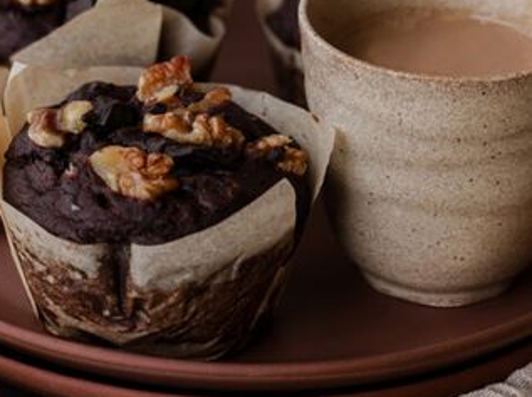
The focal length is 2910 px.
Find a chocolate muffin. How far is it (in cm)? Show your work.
Pixel: (146, 161)
Opposite edges: (5, 171), (304, 151)
Span in the image = sqrt((304 - 5)^2 + (171 - 151)^2) = 300 px
True span: about 7.2 cm
Distance from the camera = focal length * true span / span in the image = 2910 * 7.2 / 300 = 69.8 cm
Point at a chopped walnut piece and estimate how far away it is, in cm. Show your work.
Pixel: (193, 128)
Opposite edges: (143, 119), (244, 138)
Span in the image = sqrt((244 - 143)^2 + (138 - 119)^2) = 103 px
True span: about 2.5 cm
Distance from the camera = focal length * true span / span in the image = 2910 * 2.5 / 103 = 70.6 cm
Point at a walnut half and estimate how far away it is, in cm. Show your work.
Pixel: (135, 171)
Opposite edges: (88, 159), (177, 183)
Span in the image = sqrt((177 - 88)^2 + (183 - 159)^2) = 92 px
True span: about 2.2 cm
Distance from the camera = focal length * true span / span in the image = 2910 * 2.2 / 92 = 69.6 cm
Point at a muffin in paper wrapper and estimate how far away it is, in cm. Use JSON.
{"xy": [151, 277], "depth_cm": 68.6}
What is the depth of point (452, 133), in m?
0.704
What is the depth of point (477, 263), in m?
0.726
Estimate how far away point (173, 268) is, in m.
0.685
